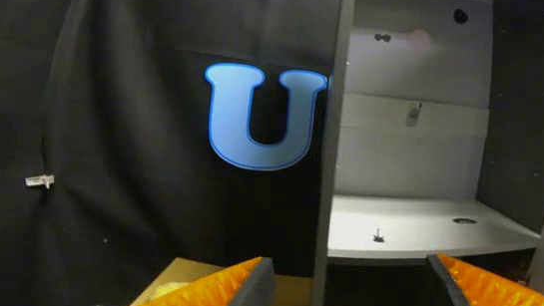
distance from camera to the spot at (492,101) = 568 mm
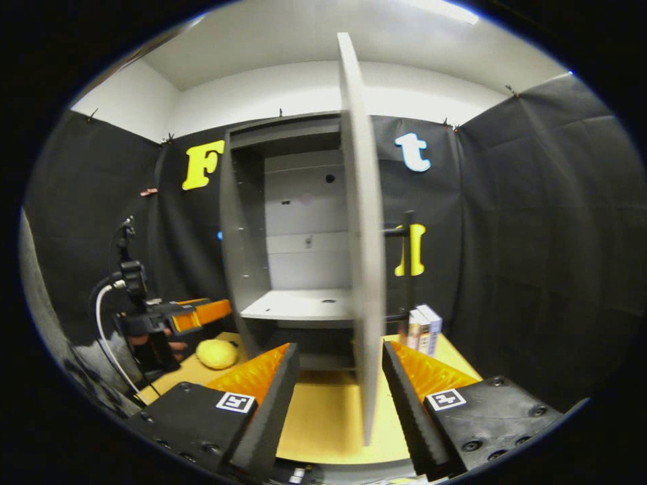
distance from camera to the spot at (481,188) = 790 mm
